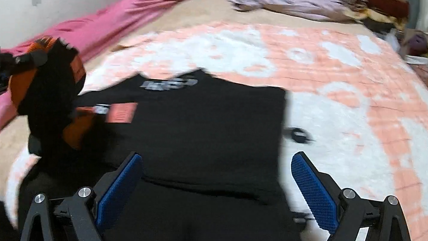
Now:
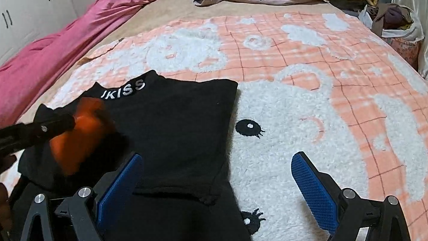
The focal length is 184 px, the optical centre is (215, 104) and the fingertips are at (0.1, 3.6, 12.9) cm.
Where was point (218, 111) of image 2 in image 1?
[272, 117]
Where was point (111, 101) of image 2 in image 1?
[156, 92]
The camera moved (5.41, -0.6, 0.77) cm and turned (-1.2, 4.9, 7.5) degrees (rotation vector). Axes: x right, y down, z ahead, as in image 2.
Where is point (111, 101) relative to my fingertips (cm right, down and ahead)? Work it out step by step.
In image 1: (156, 92)
Lens distortion: too large to triangulate
Depth by eye ≈ 28.7 cm
Right of the camera ≈ -18.3 cm
Down from the camera ≈ -0.5 cm
From the fingertips = (right, down, depth) - fingertips = (-18.3, -0.5, 28.7) - (0.1, 3.6, 12.9) = (-18.4, -4.1, 15.8) cm
Would the fingertips close on that exact spot? no
